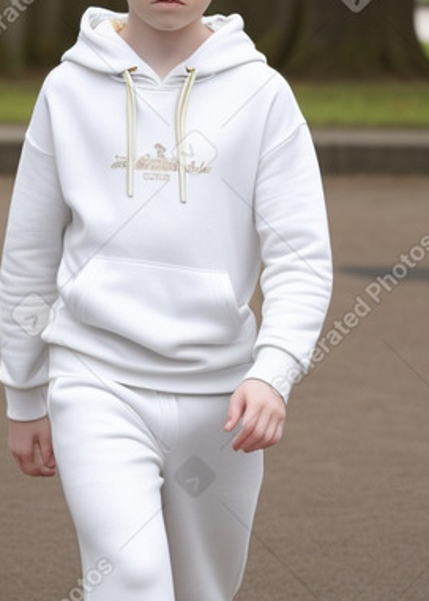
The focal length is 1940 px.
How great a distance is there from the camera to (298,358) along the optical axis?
10.1 ft

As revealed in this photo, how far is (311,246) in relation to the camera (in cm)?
315

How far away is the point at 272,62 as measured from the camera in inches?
731

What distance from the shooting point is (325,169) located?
12.1 metres

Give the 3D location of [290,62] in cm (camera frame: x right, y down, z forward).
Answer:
(73, -227, 1852)

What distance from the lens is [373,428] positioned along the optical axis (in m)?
6.13

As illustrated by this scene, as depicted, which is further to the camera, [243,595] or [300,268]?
[243,595]

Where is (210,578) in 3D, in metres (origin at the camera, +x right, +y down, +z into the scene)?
(-0.01, 0.47, 3.27)

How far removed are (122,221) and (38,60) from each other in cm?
1471

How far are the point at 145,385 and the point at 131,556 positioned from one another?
28cm

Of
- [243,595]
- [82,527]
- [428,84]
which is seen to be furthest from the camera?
[428,84]

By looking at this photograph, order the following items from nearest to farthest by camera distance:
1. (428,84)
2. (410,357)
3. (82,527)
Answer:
(82,527) → (410,357) → (428,84)

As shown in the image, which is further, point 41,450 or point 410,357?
point 410,357

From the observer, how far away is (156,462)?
3.12 m

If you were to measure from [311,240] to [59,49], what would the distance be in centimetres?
1459

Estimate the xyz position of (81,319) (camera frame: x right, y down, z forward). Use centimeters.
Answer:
(-22, 3, 315)

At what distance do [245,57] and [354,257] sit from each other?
6.00 m

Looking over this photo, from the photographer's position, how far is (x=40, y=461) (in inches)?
134

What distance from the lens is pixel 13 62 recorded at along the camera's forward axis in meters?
17.1

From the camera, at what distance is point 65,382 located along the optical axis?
3140 millimetres

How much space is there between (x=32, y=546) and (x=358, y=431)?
5.10ft

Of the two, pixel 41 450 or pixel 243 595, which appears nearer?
pixel 41 450

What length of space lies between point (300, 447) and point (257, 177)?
2.84 meters
